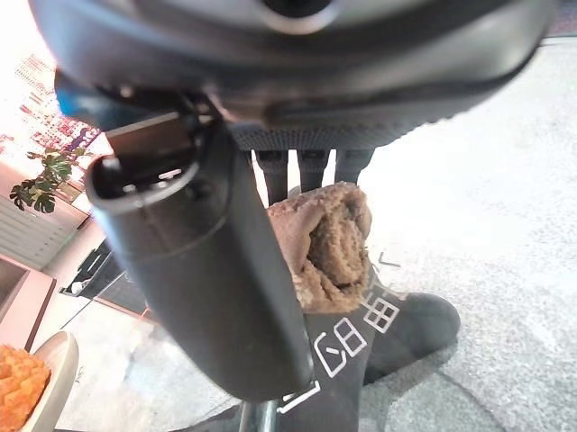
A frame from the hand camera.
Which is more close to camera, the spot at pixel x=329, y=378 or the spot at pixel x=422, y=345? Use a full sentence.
In this photo, of the spot at pixel x=329, y=378 and the spot at pixel x=422, y=345, the one closer to the camera is the spot at pixel x=329, y=378.
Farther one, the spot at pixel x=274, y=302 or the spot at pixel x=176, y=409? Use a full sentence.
In this photo, of the spot at pixel x=274, y=302 and the spot at pixel x=176, y=409, the more distant one is the spot at pixel x=176, y=409.
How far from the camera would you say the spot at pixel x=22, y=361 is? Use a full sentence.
In camera coordinates, the spot at pixel x=22, y=361 has a depth of 313 mm.
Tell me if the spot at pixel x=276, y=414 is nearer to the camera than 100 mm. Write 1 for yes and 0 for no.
0
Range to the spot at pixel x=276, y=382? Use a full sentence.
The depth at the spot at pixel x=276, y=382 is 91 mm.
